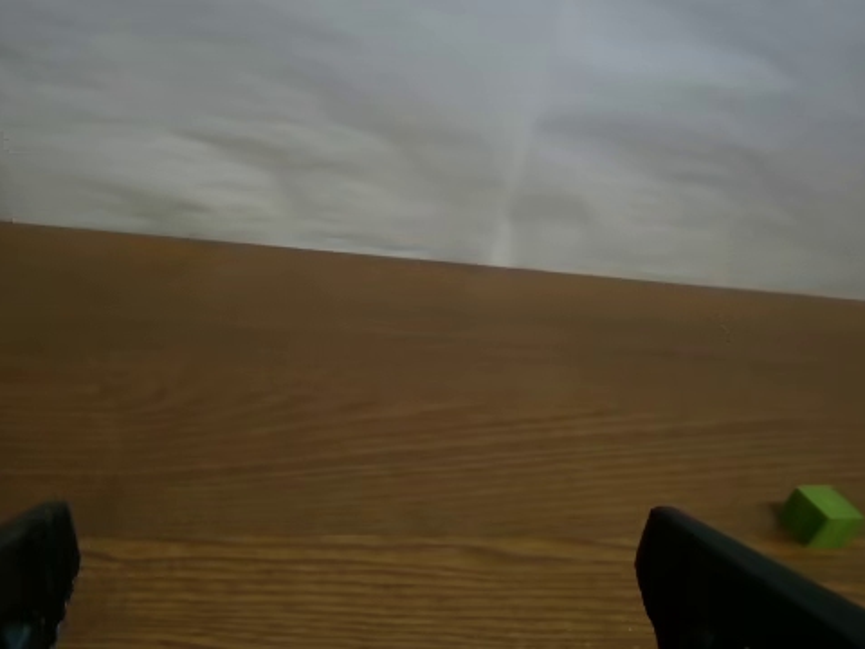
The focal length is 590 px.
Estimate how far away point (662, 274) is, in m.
0.72
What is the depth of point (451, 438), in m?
0.40
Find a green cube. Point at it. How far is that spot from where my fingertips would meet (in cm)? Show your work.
Where the fingertips would meet: at (350, 542), depth ≈ 9.6 cm
Green cube: at (822, 514), depth ≈ 35.0 cm
Ahead = object depth - fingertip depth = 35.0 - 9.6 = 25.4 cm
Right of the fingertips ≈ 28.6 cm
Down from the fingertips ≈ 7.8 cm
Straight-line distance = √(ahead² + right² + down²) = √(25.4² + 28.6² + 7.8²) = 39.0 cm
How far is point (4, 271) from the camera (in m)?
0.52
